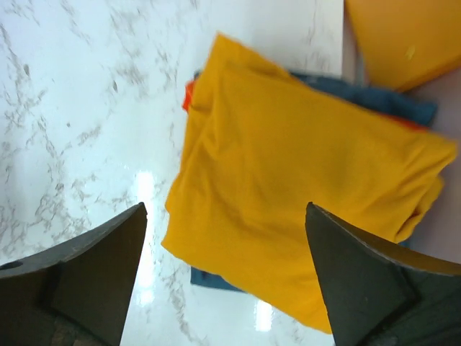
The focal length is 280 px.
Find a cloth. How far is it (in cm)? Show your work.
Position in the image: (260, 158)
Edges: (184, 144), (397, 241)
Size in the image = sqrt((397 - 184)^2 + (241 - 144)^2) = 234 px
Physical size: about 19.6 cm
Depth = focal length * physical size / size in the image = 280 * 19.6 / 234 = 23.5 cm
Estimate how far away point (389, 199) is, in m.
0.21
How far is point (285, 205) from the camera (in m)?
0.24
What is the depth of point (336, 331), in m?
0.11
